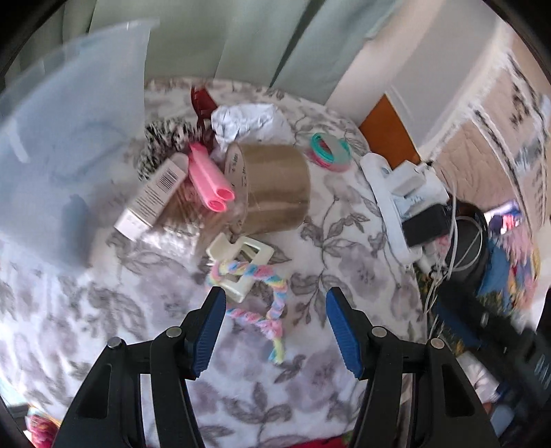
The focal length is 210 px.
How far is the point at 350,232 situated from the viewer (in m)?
0.251

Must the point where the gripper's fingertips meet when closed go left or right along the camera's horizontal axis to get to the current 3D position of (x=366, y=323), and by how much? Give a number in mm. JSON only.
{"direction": "right", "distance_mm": 41}

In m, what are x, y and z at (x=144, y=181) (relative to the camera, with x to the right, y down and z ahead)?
(-0.146, -0.061, 0.199)

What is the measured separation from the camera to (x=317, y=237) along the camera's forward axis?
0.232m

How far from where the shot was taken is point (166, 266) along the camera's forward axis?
172mm

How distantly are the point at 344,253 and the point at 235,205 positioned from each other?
140 mm

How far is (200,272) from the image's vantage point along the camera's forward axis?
0.591ft

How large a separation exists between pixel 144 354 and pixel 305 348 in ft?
0.493

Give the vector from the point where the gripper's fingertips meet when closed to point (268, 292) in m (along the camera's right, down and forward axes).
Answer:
(-0.006, 0.017, 0.060)

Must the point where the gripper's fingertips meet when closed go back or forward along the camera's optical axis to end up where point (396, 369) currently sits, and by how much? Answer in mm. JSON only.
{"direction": "back", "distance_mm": 80}

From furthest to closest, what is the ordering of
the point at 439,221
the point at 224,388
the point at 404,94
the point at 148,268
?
the point at 404,94
the point at 439,221
the point at 148,268
the point at 224,388

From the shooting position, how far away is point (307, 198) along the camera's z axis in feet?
0.542

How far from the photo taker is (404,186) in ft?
0.839

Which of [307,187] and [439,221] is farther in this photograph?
[439,221]

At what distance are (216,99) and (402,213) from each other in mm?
352

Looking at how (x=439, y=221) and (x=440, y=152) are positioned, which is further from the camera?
(x=440, y=152)

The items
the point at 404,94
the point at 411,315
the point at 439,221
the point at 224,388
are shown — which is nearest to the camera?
the point at 224,388

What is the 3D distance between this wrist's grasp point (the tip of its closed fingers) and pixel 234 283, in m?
0.042

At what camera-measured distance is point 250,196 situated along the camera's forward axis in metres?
0.145

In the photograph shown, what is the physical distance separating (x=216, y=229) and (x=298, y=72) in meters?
0.344

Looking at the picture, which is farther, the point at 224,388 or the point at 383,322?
the point at 383,322

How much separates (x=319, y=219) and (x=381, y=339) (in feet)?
0.617

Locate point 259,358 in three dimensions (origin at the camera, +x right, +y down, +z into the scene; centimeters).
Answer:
(-1.3, 10.7, 16.1)

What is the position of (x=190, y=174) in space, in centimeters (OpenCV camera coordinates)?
(-8.0, -5.9, 18.5)

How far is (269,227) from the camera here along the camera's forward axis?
0.174 m

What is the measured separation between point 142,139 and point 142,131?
2.0 centimetres

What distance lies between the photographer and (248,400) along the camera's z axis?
140 millimetres
